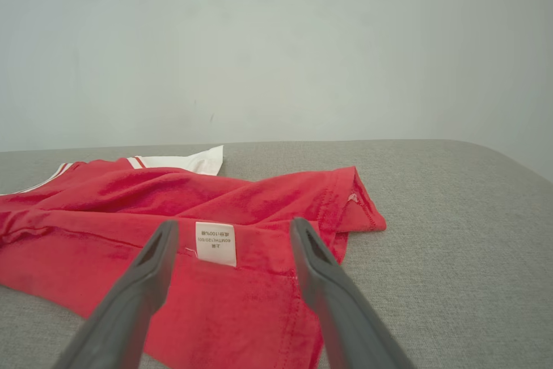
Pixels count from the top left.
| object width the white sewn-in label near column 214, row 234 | 2.6 centimetres |
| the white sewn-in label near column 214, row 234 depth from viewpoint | 18.1 centimetres |
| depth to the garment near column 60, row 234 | 22.1 centimetres |
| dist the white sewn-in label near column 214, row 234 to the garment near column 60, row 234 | 13.5 centimetres |
